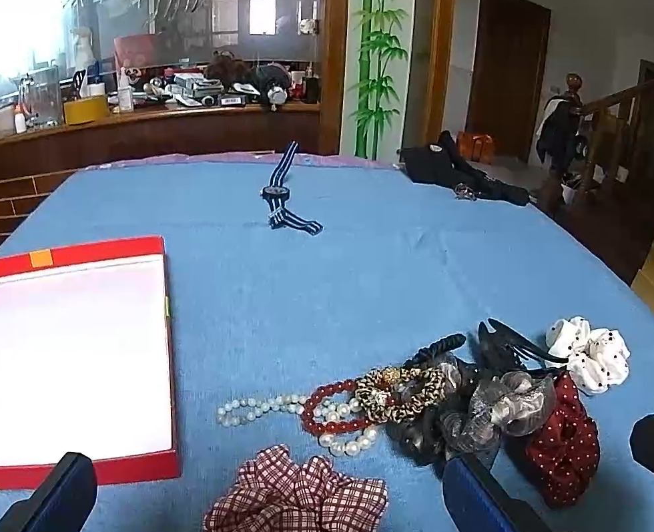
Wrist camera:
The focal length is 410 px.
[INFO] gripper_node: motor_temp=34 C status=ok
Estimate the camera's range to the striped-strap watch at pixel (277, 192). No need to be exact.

Roughly 591 millimeters

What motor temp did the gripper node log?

The gripper node logged a motor temperature of 34 C.

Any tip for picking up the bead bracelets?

Pinch one strand gently and lift slowly so it doesn't snag on the items next to it.

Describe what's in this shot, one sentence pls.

A table with a blue cloth holds a pile of scrunchies, bead bracelets and a claw clip, plus a watch, a red-edged box with a white interior and a black item at the far edge, with a cluttered counter and a staircase behind.

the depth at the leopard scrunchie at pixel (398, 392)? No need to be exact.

Roughly 267 millimeters

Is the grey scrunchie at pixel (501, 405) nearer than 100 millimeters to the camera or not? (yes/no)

No

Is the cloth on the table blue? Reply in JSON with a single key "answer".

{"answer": "yes"}

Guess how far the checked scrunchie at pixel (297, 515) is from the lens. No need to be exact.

Roughly 171 millimeters

